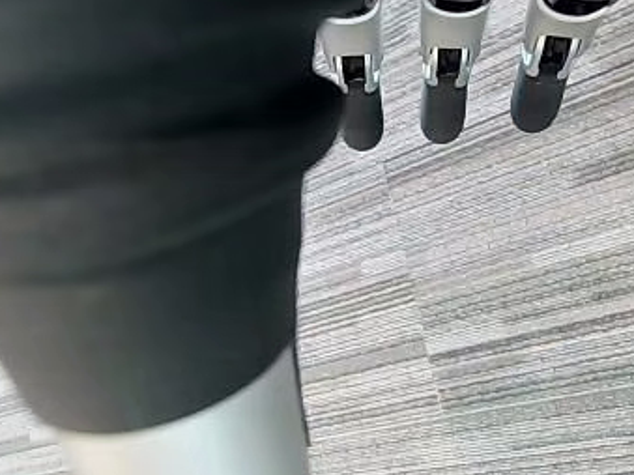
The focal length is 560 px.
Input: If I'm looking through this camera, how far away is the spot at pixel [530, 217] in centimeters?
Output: 57.9 cm.
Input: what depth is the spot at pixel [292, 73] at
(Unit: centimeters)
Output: 5.5 cm.
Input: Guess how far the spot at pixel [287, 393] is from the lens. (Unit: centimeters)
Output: 7.2 cm.
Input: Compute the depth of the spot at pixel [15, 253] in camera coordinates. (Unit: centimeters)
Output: 5.4 cm.
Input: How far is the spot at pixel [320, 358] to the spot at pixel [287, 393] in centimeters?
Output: 69.3 cm.
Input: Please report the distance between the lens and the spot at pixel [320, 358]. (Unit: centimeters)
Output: 75.1 cm.
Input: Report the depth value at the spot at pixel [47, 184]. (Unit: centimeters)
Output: 5.1 cm.
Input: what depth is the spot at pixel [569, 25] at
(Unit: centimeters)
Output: 12.0 cm.
